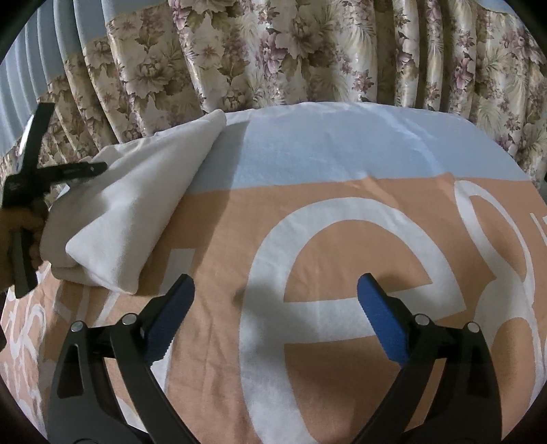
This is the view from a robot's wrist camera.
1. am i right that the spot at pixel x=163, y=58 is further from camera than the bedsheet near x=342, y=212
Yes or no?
Yes.
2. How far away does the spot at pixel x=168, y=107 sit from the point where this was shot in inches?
About 21.8 in from the camera.
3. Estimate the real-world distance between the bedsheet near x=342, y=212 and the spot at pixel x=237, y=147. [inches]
Roughly 6.8 in in a straight line.
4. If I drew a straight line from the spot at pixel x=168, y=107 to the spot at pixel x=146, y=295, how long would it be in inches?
roughly 25.0 in
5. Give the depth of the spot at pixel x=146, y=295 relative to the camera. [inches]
5.6 in.
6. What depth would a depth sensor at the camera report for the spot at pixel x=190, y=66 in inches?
Around 17.3 in.
